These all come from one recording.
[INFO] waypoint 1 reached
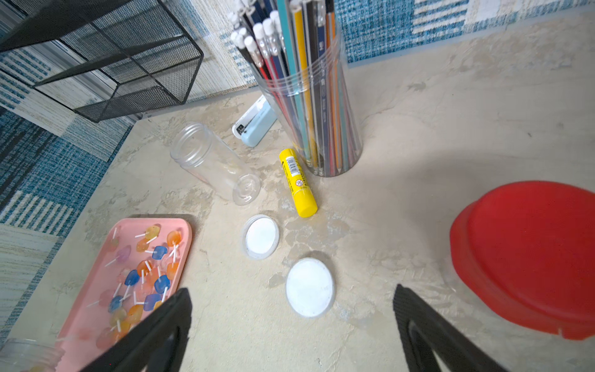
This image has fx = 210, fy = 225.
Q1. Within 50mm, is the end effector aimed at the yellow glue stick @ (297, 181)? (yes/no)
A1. Yes.

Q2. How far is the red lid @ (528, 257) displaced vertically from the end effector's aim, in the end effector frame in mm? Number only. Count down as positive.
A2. -10

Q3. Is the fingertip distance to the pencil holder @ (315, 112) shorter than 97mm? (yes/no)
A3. No.

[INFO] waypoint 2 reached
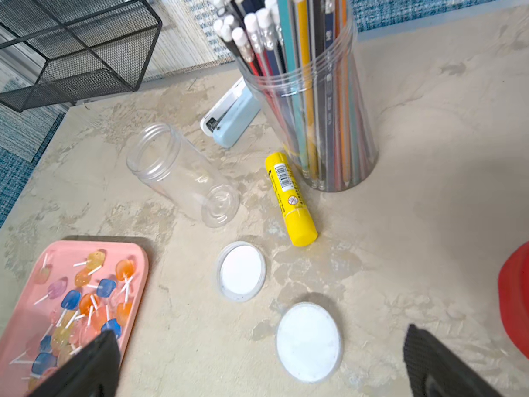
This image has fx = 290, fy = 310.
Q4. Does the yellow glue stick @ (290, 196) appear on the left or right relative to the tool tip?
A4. right

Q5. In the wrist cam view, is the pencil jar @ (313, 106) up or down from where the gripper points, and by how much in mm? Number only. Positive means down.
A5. -40

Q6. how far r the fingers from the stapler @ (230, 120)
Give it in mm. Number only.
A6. 308

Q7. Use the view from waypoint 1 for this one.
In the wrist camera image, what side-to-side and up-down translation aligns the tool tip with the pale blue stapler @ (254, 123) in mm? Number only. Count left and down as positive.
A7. [70, -14]

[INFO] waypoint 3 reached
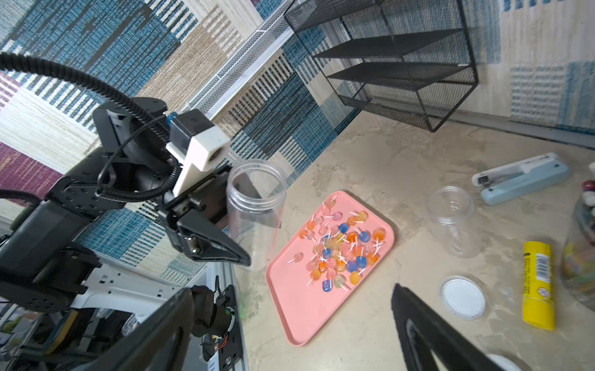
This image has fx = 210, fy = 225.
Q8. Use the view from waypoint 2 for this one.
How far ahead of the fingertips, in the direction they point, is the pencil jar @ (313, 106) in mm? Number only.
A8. 148

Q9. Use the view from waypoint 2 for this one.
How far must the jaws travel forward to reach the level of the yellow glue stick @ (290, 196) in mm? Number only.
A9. 192

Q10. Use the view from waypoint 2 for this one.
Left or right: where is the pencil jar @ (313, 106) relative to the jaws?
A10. right

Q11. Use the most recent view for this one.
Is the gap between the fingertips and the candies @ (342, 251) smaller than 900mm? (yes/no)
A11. Yes.

